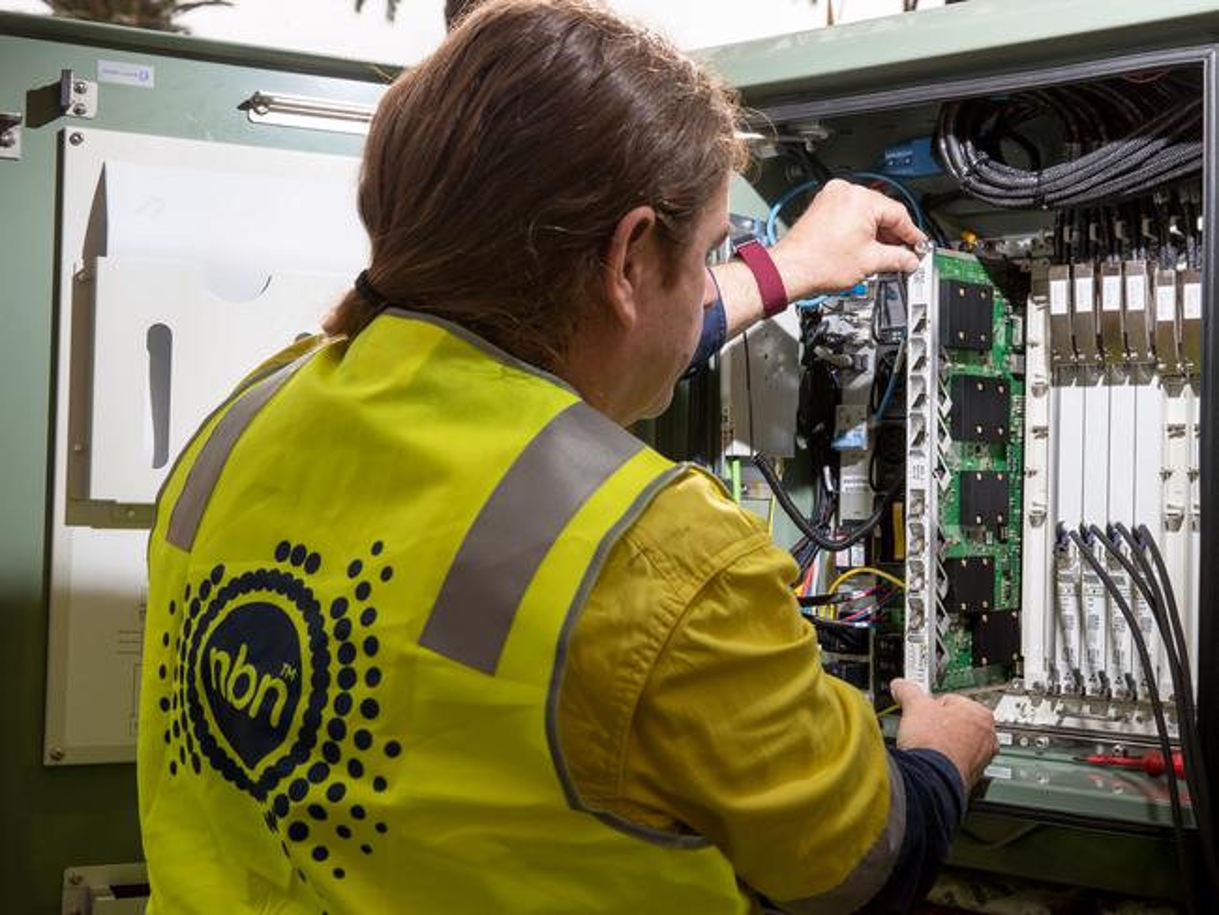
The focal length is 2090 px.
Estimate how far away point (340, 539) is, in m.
1.217
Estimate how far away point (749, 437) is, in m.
1.925
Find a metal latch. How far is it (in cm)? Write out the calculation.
Position in the image: (308, 113)
Edges: (239, 105), (370, 119)
Apparent span = √((370 - 239)² + (119 - 105)²) = 132 px
Actual span ≈ 11.3 cm
Depth = focal length · actual span / apparent span = 2090 · 11.3 / 132 = 178.9 cm
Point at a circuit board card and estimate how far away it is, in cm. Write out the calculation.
Position in the image: (963, 477)
Edges: (963, 255), (966, 687)
Apparent span = √((966 - 963)² + (687 - 255)²) = 432 px
Actual span ≈ 37.7 cm
Depth = focal length · actual span / apparent span = 2090 · 37.7 / 432 = 182.4 cm
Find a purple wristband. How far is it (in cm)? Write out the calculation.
Position in the image: (764, 276)
Edges: (749, 242), (779, 312)
Apparent span = √((779 - 749)² + (312 - 242)²) = 76 px
Actual span ≈ 6.3 cm
Depth = focal length · actual span / apparent span = 2090 · 6.3 / 76 = 173.2 cm
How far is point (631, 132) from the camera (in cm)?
123.3
